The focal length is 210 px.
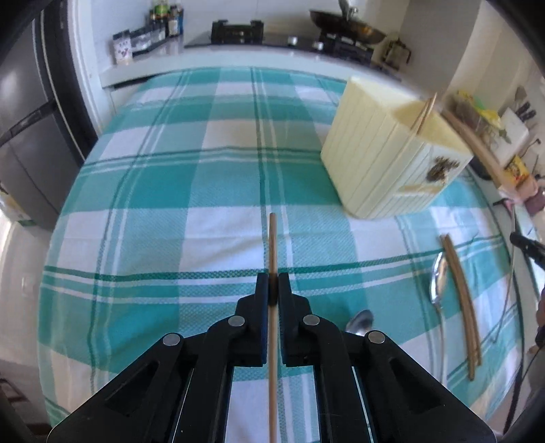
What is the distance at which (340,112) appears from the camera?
0.210m

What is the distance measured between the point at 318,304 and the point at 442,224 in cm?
25.8

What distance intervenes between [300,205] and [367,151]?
3.68 inches

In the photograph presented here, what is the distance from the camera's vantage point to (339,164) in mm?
234

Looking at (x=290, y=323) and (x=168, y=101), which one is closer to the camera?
(x=290, y=323)

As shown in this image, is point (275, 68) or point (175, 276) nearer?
point (175, 276)

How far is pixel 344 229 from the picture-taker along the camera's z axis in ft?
0.733

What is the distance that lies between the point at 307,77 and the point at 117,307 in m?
0.604

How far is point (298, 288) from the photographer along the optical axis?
0.184 m

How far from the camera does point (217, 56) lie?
39.6cm

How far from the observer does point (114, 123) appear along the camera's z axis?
28.4 centimetres

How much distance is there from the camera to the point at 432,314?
0.180 metres

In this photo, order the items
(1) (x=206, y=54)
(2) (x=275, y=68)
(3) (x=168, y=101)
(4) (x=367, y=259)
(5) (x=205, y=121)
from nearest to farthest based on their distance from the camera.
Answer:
(4) (x=367, y=259), (5) (x=205, y=121), (3) (x=168, y=101), (1) (x=206, y=54), (2) (x=275, y=68)

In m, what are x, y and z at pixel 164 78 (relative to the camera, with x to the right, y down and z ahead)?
(-0.269, -0.374, 0.387)

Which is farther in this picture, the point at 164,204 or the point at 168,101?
the point at 168,101

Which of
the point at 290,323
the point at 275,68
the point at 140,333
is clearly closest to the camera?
the point at 290,323

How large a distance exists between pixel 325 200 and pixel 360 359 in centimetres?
19.9

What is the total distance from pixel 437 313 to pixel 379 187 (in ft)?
0.573

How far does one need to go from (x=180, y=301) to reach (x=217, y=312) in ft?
0.112

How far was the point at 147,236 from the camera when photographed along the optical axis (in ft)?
0.613

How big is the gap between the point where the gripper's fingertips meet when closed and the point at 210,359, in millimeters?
78

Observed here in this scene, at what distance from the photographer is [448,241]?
0.778ft

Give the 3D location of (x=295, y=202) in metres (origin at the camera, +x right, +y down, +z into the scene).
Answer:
(0.028, -0.026, 0.234)

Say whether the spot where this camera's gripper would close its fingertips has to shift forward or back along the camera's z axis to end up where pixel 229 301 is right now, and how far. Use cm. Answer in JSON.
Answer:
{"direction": "forward", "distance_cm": 4.0}

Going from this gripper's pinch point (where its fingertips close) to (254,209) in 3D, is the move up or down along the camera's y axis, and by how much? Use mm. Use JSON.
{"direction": "up", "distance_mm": 52}

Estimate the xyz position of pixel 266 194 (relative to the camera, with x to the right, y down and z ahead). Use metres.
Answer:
(-0.005, -0.035, 0.233)

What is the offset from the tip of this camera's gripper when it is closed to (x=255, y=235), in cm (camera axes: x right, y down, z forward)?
(-1.5, -2.5, 7.4)
